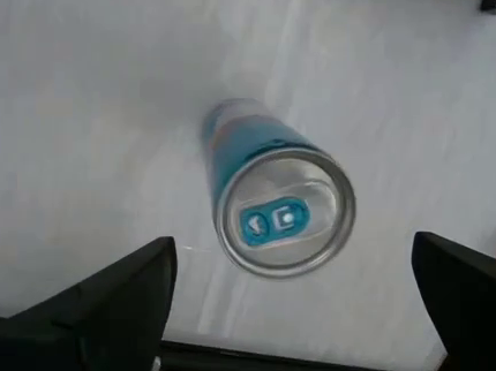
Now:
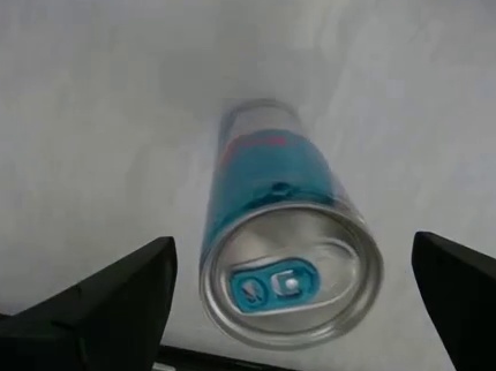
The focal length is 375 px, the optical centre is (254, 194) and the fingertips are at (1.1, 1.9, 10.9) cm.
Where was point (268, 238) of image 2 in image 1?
[269, 180]
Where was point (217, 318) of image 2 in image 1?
[230, 253]
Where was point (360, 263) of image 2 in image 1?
[339, 199]
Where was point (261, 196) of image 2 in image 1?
[261, 147]
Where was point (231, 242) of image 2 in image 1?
[240, 184]
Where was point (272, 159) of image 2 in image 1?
[262, 129]
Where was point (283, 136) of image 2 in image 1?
[264, 118]
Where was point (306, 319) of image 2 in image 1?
[299, 251]
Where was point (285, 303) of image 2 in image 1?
[284, 235]
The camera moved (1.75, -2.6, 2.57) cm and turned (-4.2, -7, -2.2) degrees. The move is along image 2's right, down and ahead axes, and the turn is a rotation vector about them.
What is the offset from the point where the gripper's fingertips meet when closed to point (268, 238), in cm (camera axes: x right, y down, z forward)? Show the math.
Same point in image 1: (269, 180)
Lens distortion: small
Without the rotation = (269, 180) rotated by (4.2, 7, 2.2) degrees = (317, 153)
Shift in y = 153 − 238 = -85 px
Pixels from centre = 153 − 194 = -41 px
Depth = (focal length × move down − pixels from centre × move ahead) / shift = (375 × (-2.6) − (-41) × 2.57) / (-85) = (-975 − (-105.37)) / (-85) = -869.63 / (-85) = 10.2 cm
Right of the camera = (x − centre x) × depth / focal length = (268 − 254) × 10.2 / 375 = 0.4 cm
Down from the camera = (y − centre y) × depth / focal length = (238 − 194) × 10.2 / 375 = 1.2 cm
From the fingertips = (right, down, depth) − fingertips = (0.4, 1.2, 10.2) − (1.1, 1.9, 10.9) = (-0.7, -0.7, -0.7) cm
Between the fingers? yes
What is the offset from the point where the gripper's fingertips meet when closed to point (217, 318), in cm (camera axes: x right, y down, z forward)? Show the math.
Same point in image 1: (230, 253)
Lens distortion: small
Without the rotation = (230, 253) rotated by (4.2, 7, 2.2) degrees = (274, 225)
Shift in y = 225 − 318 = -93 px
Pixels from centre = 225 − 194 = 31 px
Depth = (focal length × move down − pixels from centre × move ahead) / shift = (375 × (-2.6) − 31 × 2.57) / (-93) = (-975 − 79.67) / (-93) = -1054.67 / (-93) = 11.3 cm
Right of the camera = (x − centre x) × depth / focal length = (217 − 254) × 11.3 / 375 = -1.1 cm
Down from the camera = (y − centre y) × depth / focal length = (318 − 194) × 11.3 / 375 = 3.7 cm
From the fingertips = (right, down, depth) − fingertips = (-1.1, 3.7, 11.3) − (1.1, 1.9, 10.9) = (-2.2, 1.8, 0.4) cm
Between the fingers? no
